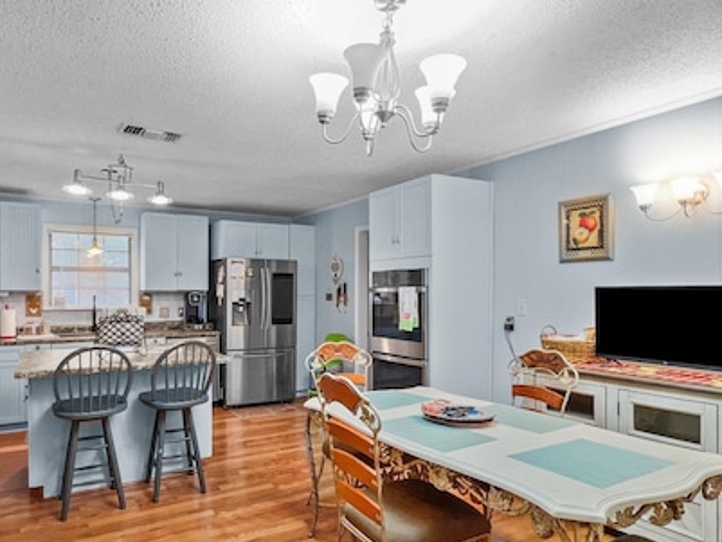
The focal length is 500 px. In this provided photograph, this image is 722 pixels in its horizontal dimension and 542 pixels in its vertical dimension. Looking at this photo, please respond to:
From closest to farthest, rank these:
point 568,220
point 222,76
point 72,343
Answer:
point 222,76 < point 568,220 < point 72,343

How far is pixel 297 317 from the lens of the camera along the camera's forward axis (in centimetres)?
637

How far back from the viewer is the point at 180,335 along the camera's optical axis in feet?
18.5

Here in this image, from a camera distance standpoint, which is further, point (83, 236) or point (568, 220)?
point (83, 236)

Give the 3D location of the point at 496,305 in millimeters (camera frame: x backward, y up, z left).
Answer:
(-4226, -297, -1052)

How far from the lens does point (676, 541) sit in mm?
2592

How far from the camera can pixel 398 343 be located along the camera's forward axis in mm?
4289

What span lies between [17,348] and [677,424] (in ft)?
17.0

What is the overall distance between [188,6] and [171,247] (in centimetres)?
416

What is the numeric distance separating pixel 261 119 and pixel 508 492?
252 centimetres

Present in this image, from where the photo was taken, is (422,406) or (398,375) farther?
(398,375)

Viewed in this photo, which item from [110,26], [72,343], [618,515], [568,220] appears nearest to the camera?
[618,515]

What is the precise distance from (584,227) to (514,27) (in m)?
1.79

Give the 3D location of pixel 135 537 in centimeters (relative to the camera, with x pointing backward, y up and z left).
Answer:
(-251, -147, 124)

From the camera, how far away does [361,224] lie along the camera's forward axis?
19.2 ft

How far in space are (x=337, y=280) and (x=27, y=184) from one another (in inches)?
136

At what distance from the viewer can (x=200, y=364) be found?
137 inches

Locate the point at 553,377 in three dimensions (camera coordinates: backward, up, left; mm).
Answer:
(-2872, -594, -1028)

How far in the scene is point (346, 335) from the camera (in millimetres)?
5914

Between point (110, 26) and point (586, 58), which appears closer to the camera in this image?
point (110, 26)

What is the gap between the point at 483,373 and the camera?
418 cm

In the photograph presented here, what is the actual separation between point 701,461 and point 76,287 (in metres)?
5.68

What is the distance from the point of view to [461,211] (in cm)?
421
